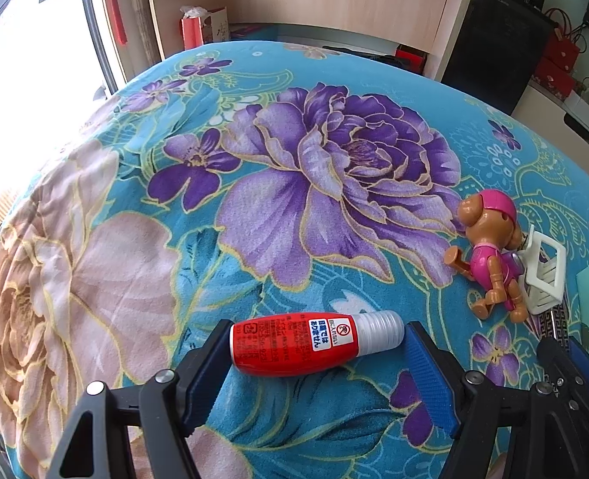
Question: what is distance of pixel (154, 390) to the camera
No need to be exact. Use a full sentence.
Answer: The range from the camera to pixel (154, 390) is 6 cm.

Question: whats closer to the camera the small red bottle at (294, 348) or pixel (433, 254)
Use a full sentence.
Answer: Comparing the small red bottle at (294, 348) and pixel (433, 254), the smaller distance from the camera belongs to the small red bottle at (294, 348).

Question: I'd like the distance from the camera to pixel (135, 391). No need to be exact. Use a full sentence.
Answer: Pixel (135, 391) has a depth from the camera of 7 cm.

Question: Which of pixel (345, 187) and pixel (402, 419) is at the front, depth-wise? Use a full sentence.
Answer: Of pixel (345, 187) and pixel (402, 419), the camera is closer to pixel (402, 419).

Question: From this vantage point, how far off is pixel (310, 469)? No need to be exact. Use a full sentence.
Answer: The camera depth at pixel (310, 469) is 8 cm.

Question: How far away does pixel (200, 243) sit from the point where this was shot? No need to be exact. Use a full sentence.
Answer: From where the picture was taken, pixel (200, 243) is about 15 cm away.

